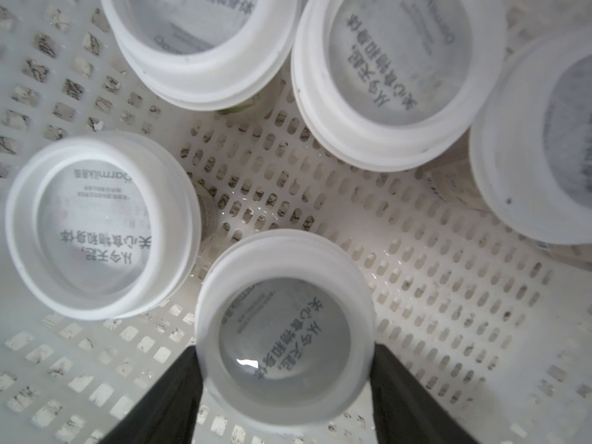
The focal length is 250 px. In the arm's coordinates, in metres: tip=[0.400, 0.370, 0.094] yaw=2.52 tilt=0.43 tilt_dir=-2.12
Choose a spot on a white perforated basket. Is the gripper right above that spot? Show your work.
White perforated basket: pixel (508, 329)
Spot straight below the gripper: (280, 362)
Error right in the image ≈ 0.151 m
Error up in the image ≈ -0.019 m, ignoring height (the point only appears above the landing spot because of the viewpoint)
Image right, in the arm's axes = (cos(yaw), sin(yaw)) = (cos(2.52), sin(2.52)) = (-0.813, 0.582)
Image up, in the arm's axes = (-sin(yaw), cos(yaw)) = (-0.582, -0.813)
Move = error right · image right + error up · image up = 0.151 · (-0.813, 0.582) + (-0.019) · (-0.582, -0.813) = (-0.112, 0.103) m
Goal = tip + move = (0.400, 0.370) + (-0.112, 0.103) = (0.288, 0.473) m
Distance to move = √((-0.112)² + 0.103²) = 0.152 m
Lined up (within 0.02 m)? 0.152 ≥ 0.02, so no
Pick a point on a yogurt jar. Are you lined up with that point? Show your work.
Yogurt jar: pixel (108, 219)
Spot straight below the gripper: (280, 362)
Error right in the image ≈ -0.069 m
Error up in the image ≈ 0.049 m
Image right, in the arm's axes = (cos(yaw), sin(yaw)) = (cos(2.52), sin(2.52)) = (-0.813, 0.582)
Image up, in the arm's axes = (-sin(yaw), cos(yaw)) = (-0.582, -0.813)
Move = error right · image right + error up · image up = -0.069 · (-0.813, 0.582) + 0.049 · (-0.582, -0.813) = (0.028, -0.080) m
Goal = tip + move = (0.400, 0.370) + (0.028, -0.080) = (0.428, 0.290) m
Distance to move = √(0.028² + (-0.080)²) = 0.085 m
Lined up (within 0.02 m)? 0.085 ≥ 0.02, so no
